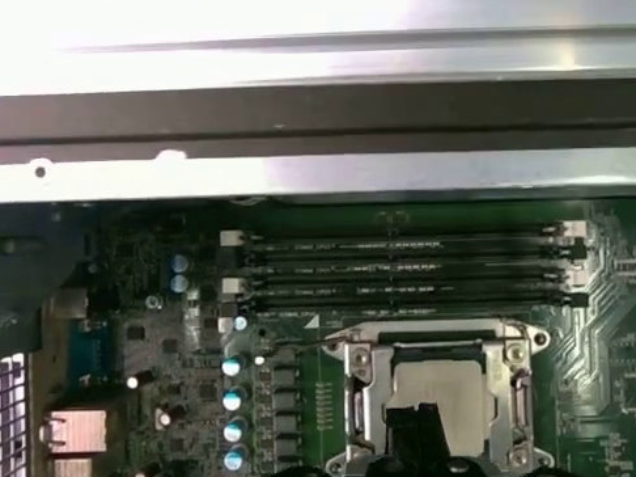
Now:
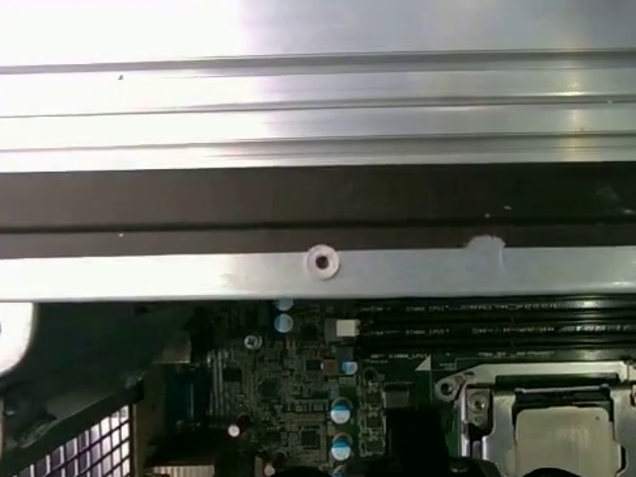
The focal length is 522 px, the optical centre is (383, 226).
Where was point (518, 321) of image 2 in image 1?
[400, 281]
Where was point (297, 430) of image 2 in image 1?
[196, 384]
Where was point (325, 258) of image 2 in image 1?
[45, 170]
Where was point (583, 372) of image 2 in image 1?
[460, 329]
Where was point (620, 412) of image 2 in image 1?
[493, 365]
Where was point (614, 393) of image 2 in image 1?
[487, 348]
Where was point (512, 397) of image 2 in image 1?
[390, 351]
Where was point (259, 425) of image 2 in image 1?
[161, 379]
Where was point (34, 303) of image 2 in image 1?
out of view
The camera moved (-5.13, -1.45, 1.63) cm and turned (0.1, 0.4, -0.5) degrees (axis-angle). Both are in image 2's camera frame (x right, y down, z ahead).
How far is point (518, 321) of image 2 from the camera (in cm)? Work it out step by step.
Match in image 1: (400, 281)
Lens distortion: small
Without the rotation = (400, 281) rotated by (-0.1, -0.4, 0.5) degrees = (396, 282)
Shift in x = 396 - 518 = -122 px
Pixels from centre = 396 - 383 = 13 px
Depth = (focal length * move right - pixels from centre * move ahead) / shift = (522 * (-5.13) - 13 * 1.63) / (-122) = (-2677.86 - 21.19) / (-122) = -2699.05 / (-122) = 22.1 cm
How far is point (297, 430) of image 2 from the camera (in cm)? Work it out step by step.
Match in image 1: (196, 384)
Lens distortion: small
Without the rotation = (196, 384) rotated by (-0.1, -0.4, 0.5) degrees = (190, 384)
Shift in x = 190 - 297 = -107 px
Pixels from centre = 190 - 383 = -193 px
Depth = (focal length * move right - pixels from centre * move ahead) / shift = (522 * (-5.13) - (-193) * 1.63) / (-107) = (-2677.86 - (-314.59)) / (-107) = -2363.27 / (-107) = 22.1 cm
